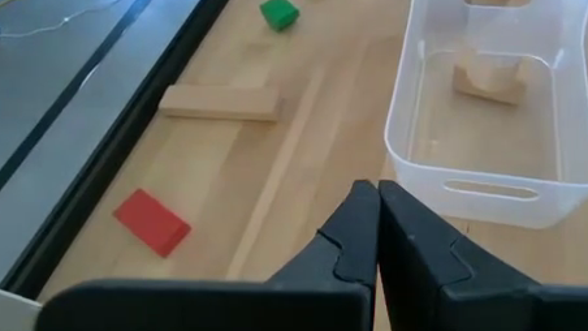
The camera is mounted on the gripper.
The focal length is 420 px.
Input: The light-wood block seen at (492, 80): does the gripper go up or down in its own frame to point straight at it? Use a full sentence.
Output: In the tool frame, pointing straight at the light-wood block seen at (492, 80) requires the gripper to move down.
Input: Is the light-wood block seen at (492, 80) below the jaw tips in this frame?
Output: No.
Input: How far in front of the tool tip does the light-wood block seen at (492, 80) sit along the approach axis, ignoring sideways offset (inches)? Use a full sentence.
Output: The gripper's remaining advance to be level with the light-wood block seen at (492, 80) is 10.9 in.
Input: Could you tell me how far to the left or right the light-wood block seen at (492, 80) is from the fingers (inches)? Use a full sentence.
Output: Compared with the fingertips, the light-wood block seen at (492, 80) sits off to the side by 5.1 in to the right.
